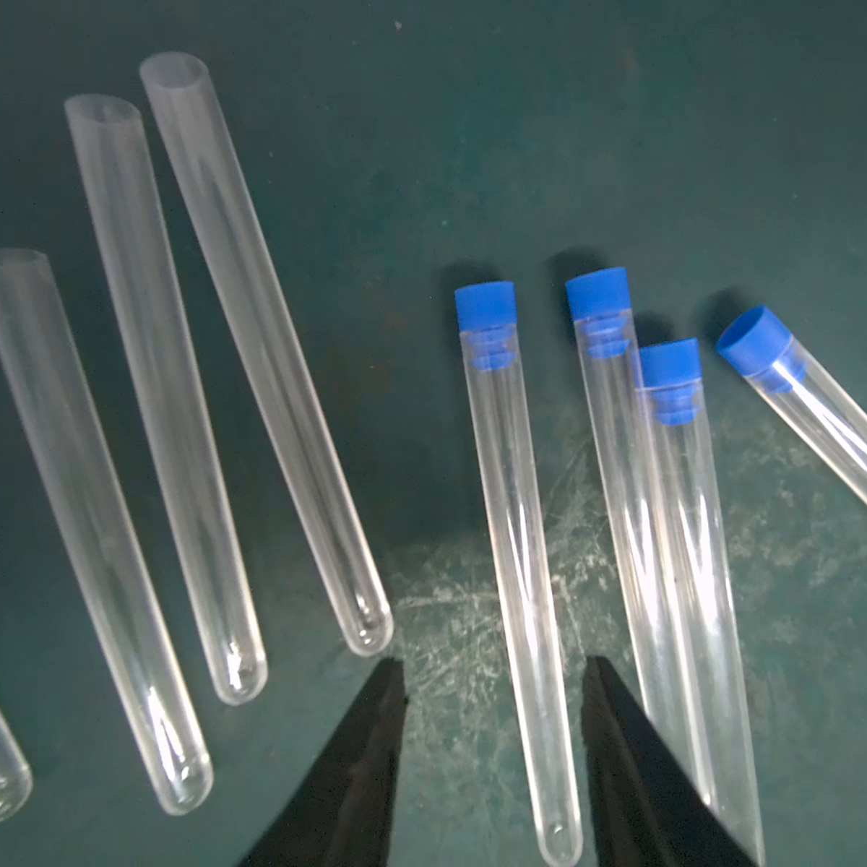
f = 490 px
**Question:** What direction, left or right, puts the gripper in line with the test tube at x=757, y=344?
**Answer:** right

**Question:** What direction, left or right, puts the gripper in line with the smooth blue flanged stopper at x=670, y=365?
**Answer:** right

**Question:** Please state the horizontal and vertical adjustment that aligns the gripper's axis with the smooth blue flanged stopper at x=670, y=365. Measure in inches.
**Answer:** right 1.8, then up 1.7

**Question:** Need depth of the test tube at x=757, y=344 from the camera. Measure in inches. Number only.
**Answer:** 4.9

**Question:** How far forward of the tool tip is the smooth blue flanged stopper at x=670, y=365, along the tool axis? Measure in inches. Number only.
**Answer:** 2.3

